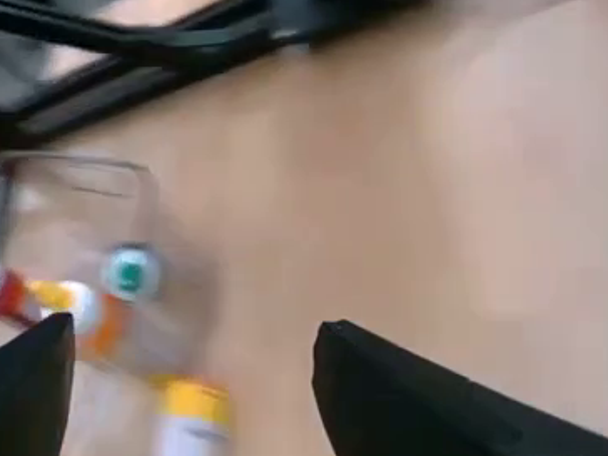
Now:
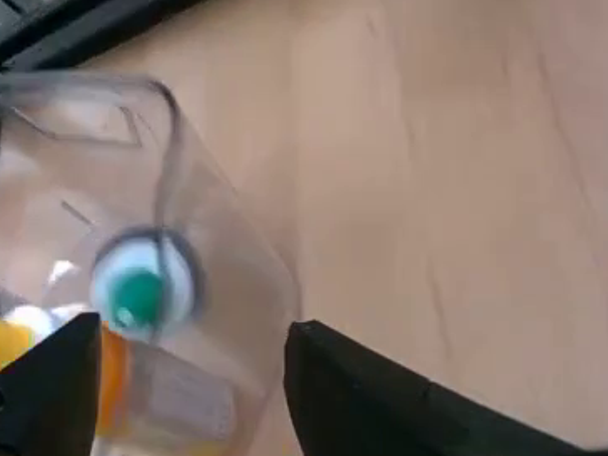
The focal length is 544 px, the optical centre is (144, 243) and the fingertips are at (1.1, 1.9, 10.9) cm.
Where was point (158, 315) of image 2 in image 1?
[143, 285]
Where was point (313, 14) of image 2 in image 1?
[244, 110]
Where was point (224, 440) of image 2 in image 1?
[176, 366]
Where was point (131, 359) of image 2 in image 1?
[125, 310]
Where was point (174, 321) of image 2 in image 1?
[150, 289]
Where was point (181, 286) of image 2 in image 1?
[154, 275]
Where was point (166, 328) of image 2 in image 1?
[146, 292]
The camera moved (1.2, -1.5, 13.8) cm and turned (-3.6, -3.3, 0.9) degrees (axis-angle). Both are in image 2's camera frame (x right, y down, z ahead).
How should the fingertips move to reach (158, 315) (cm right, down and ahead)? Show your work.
In image 1: (143, 285)
Lens distortion: small
With the camera's turn undone = (143, 285) rotated by (3.6, 3.3, -0.9) degrees = (175, 251)
Disparity in y = 251 - 315 = -64 px
Pixels from centre = 251 - 243 = 8 px
Depth = (focal length · move down - pixels from centre · move ahead) / disparity = (544 · (-1.5) - 8 · 13.8) / (-64) = (-816 - 110.4) / (-64) = -926.4 / (-64) = 14.5 cm
Right of the camera = (x - centre x) · depth / focal length = (158 - 144) · 14.5 / 544 = 0.4 cm
Down from the camera = (y - centre y) · depth / focal length = (315 - 243) · 14.5 / 544 = 1.9 cm
Offset = (right, down, depth) - fingertips = (0.4, 1.9, 14.5) - (1.1, 1.9, 10.9) = (-0.7, 0.0, 3.6) cm
Would closing now pinch that exact spot? no
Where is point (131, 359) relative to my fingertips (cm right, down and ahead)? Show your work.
In image 1: (125, 310)
Lens distortion: small
With the camera's turn undone = (125, 310) rotated by (3.6, 3.3, -0.9) degrees = (157, 276)
Disparity in y = 276 - 359 = -83 px
Pixels from centre = 276 - 243 = 33 px
Depth = (focal length · move down - pixels from centre · move ahead) / disparity = (544 · (-1.5) - 33 · 13.8) / (-83) = (-816 - 455.4) / (-83) = -1271.4 / (-83) = 15.3 cm
Right of the camera = (x - centre x) · depth / focal length = (131 - 144) · 15.3 / 544 = -0.4 cm
Down from the camera = (y - centre y) · depth / focal length = (359 - 243) · 15.3 / 544 = 3.3 cm
Offset = (right, down, depth) - fingertips = (-0.4, 3.3, 15.3) - (1.1, 1.9, 10.9) = (-1.5, 1.4, 4.4) cm
Would closing now pinch that exact spot? no
